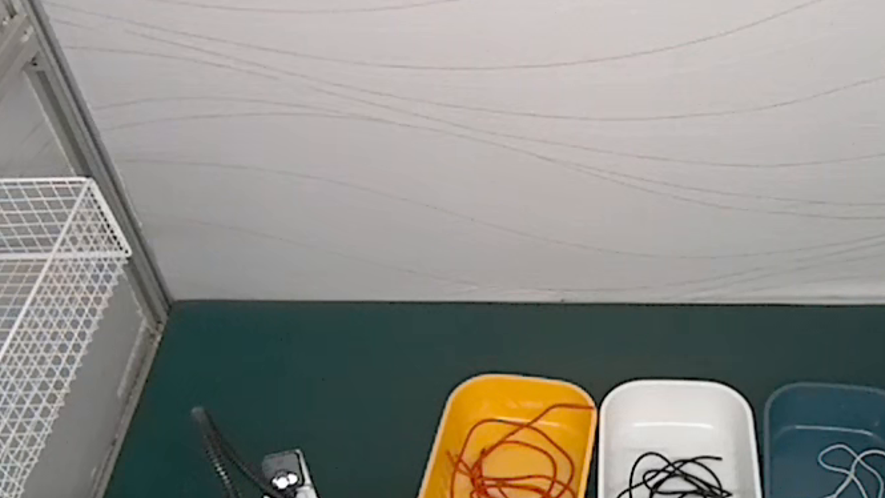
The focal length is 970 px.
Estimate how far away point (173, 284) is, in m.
1.241
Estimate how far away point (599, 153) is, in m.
1.114
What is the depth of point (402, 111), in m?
1.066
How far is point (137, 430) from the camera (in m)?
1.110
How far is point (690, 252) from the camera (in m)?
1.200
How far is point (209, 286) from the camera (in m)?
1.241
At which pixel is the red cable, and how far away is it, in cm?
(517, 490), 105.6 cm
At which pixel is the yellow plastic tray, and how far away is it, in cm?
(502, 481), 105.7 cm
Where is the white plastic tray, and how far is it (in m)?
(682, 461), 1.067 m
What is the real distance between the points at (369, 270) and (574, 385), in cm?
33.1
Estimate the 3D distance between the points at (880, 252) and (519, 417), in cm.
49.5
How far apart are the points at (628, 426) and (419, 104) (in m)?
0.419
